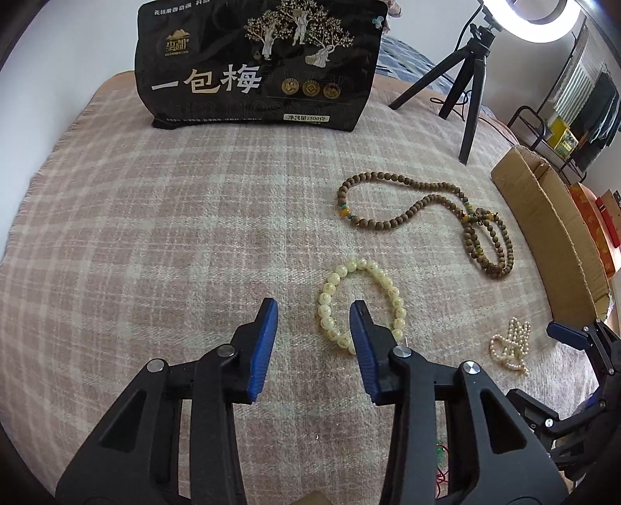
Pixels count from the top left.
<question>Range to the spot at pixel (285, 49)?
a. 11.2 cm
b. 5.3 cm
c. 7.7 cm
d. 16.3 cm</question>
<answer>d. 16.3 cm</answer>
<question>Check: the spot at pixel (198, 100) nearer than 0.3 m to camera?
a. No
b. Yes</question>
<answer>b. Yes</answer>
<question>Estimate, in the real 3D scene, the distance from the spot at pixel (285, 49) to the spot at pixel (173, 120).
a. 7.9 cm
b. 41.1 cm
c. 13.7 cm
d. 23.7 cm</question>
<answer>c. 13.7 cm</answer>
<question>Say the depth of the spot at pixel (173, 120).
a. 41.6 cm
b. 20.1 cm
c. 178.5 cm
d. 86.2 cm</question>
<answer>b. 20.1 cm</answer>
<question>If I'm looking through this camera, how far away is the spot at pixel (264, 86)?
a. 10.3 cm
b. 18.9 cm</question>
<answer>b. 18.9 cm</answer>
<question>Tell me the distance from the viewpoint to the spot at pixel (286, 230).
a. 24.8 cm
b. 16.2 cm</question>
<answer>b. 16.2 cm</answer>
